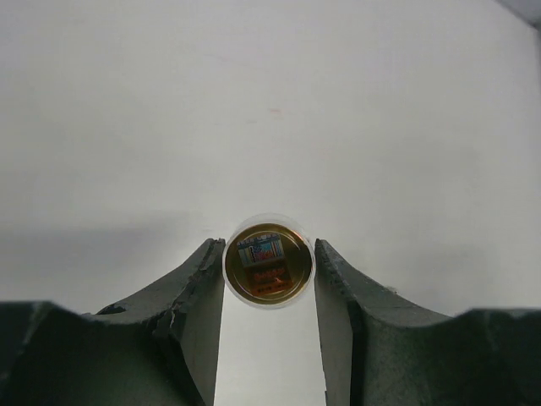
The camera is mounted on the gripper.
Prompt: Given pixel x=120, y=164 and pixel x=493, y=263, return the one closer to the camera.
Response: pixel x=120, y=164

Prompt: Tell me how far it is between pixel x=434, y=182 and pixel x=188, y=248. Use cm. Round it.
Response: around 32 cm

Prompt: Check whether the distance from the camera to pixel x=133, y=313 exceeds 3 cm.
Response: yes

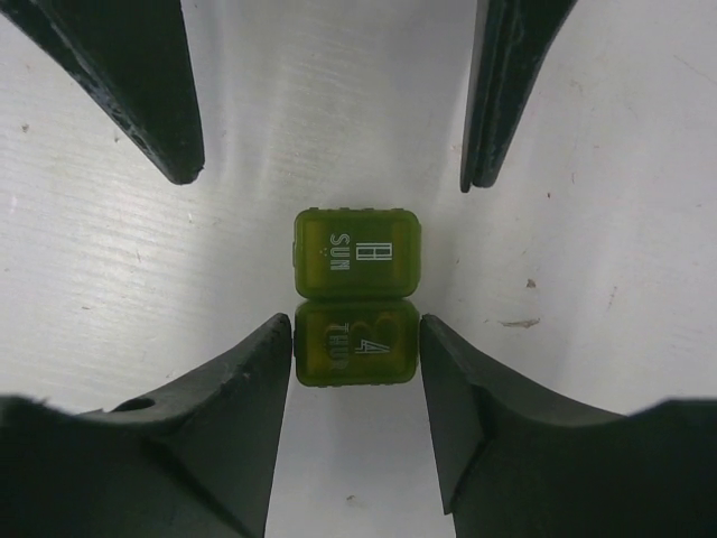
Prompt: Given pixel x=512, y=421 and pixel x=179, y=259, return the one closer to the camera.
Response: pixel x=512, y=421

Prompt: Tell me how far it is between pixel x=512, y=421 and pixel x=655, y=231. Use cm. Round it.
Response: around 16 cm

Prompt: Check whether the distance from the camera to pixel x=587, y=278 exceeds 40 cm.
Response: no

